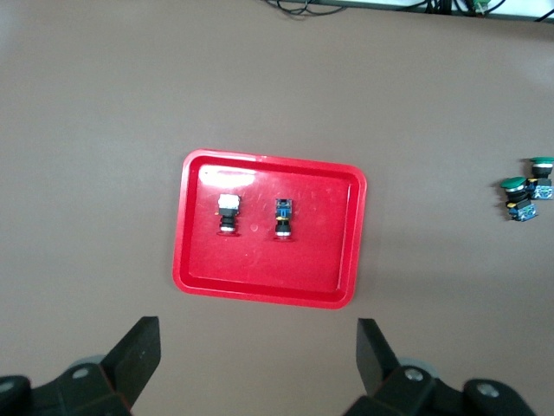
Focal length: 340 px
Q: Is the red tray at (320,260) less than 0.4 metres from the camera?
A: No.
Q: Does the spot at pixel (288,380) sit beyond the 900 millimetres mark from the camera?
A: No.
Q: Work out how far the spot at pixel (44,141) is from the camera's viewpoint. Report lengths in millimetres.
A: 625 millimetres.
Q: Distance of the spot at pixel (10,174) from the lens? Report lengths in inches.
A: 24.7 inches.
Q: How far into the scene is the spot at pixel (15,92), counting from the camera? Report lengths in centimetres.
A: 62.0 centimetres.
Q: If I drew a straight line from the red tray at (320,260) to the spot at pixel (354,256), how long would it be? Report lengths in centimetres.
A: 6.5 centimetres.
